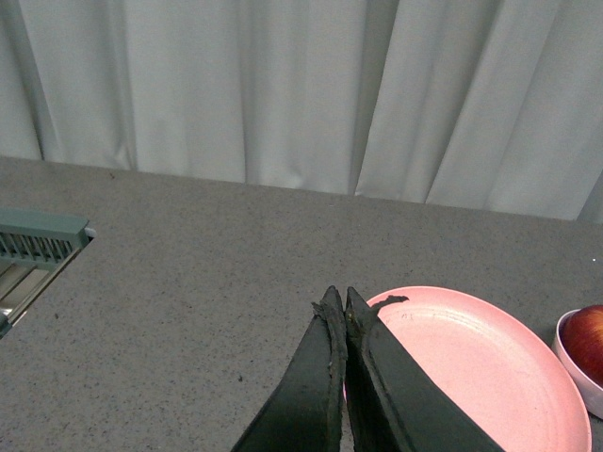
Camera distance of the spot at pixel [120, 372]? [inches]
Somewhere near 14.5 in.
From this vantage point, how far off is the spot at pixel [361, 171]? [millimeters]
Looks like 639 mm.
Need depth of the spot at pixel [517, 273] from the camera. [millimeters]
526 mm.
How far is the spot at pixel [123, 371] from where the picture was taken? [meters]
The spot at pixel [123, 371] sits about 0.368 m away.
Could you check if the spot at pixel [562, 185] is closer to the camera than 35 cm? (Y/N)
N
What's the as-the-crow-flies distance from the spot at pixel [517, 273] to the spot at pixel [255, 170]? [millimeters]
Looks like 450 mm.
